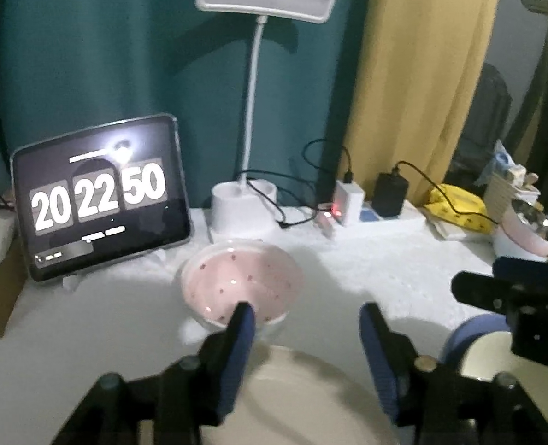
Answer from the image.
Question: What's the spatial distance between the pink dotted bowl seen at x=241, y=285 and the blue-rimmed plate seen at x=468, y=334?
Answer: Approximately 246 millimetres

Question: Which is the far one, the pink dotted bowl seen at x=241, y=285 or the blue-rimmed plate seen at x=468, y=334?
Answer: The pink dotted bowl

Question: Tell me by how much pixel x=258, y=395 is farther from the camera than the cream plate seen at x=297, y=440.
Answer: Approximately 28 millimetres

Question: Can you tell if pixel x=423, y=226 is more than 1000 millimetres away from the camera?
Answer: No

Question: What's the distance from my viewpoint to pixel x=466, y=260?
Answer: Approximately 393 millimetres

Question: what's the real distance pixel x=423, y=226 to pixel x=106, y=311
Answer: Approximately 517 millimetres

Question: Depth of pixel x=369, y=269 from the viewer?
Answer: Approximately 373 millimetres

